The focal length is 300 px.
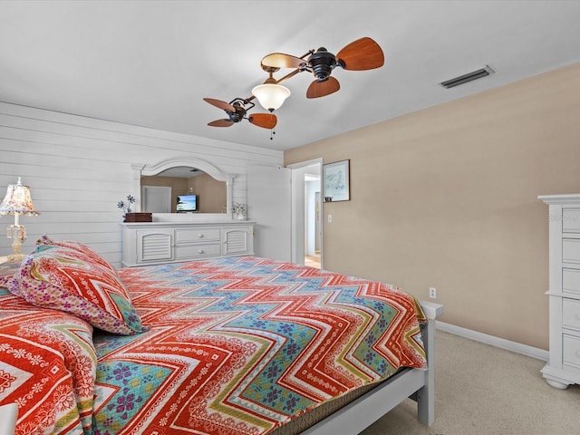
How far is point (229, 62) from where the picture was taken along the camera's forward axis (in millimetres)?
2383

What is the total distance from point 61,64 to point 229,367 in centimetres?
279

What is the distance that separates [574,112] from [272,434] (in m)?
3.15

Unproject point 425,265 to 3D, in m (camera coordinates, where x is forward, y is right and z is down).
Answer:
(3.37, 1.53, 0.54)

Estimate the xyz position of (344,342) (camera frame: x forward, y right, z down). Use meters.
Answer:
(1.31, 0.24, 0.55)

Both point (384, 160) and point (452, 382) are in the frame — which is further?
point (384, 160)

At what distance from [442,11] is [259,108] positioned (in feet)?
6.51

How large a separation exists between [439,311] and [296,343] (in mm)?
1015

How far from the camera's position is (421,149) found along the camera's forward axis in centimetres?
342

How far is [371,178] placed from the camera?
13.1 feet

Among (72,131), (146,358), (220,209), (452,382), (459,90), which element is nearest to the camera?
(146,358)

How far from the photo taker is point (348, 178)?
170 inches

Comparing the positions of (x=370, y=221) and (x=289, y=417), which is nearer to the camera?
(x=289, y=417)

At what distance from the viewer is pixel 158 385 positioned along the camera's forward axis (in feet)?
2.92

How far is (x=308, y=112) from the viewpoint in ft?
11.6

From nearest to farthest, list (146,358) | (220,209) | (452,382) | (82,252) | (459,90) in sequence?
(146,358) → (82,252) → (452,382) → (459,90) → (220,209)

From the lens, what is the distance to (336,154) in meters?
4.50

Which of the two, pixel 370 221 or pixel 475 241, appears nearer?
pixel 475 241

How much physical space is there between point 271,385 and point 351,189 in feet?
11.4

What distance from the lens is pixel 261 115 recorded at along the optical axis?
104 inches

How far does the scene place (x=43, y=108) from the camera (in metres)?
3.34

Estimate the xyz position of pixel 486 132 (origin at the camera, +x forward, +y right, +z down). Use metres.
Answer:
(2.89, 1.91, -0.82)

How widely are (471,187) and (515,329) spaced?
53.8 inches
